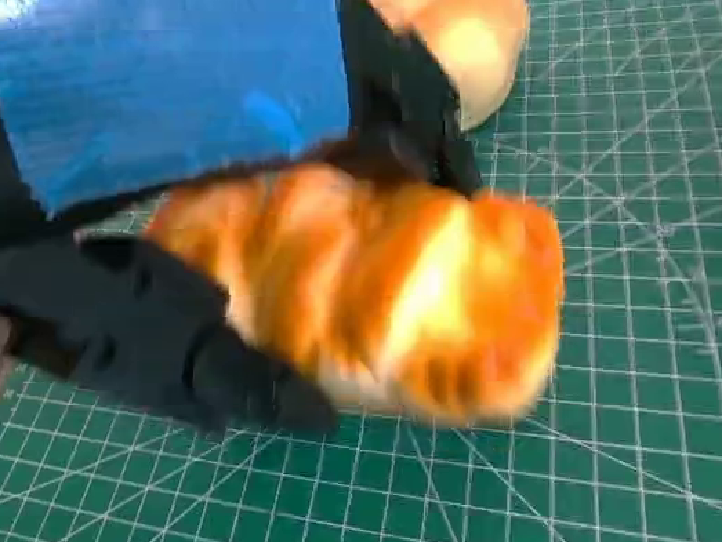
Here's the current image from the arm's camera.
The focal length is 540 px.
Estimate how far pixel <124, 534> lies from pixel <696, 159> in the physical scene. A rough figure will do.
197 millimetres
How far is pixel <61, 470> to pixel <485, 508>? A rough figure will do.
119 millimetres
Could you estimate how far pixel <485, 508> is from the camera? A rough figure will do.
127 millimetres
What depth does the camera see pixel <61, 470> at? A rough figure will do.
152 millimetres
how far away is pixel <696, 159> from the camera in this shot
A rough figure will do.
168 millimetres
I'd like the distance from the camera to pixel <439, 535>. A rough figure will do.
125 millimetres
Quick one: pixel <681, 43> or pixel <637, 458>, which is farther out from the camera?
pixel <681, 43>
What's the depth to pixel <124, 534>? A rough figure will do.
139 millimetres
